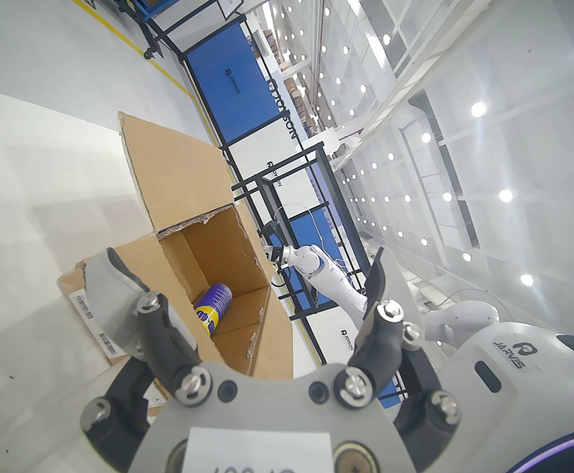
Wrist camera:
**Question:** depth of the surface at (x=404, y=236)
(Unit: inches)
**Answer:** 240.2 in

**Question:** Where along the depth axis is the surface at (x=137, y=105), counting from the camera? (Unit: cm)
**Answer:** 174.2 cm

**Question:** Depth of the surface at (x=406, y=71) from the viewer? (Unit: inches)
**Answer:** 139.9 in

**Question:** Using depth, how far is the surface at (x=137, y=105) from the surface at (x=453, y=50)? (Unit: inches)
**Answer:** 184.6 in

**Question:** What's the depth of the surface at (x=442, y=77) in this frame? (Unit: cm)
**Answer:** 357.2 cm

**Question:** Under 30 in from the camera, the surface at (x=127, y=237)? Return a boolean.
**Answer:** true

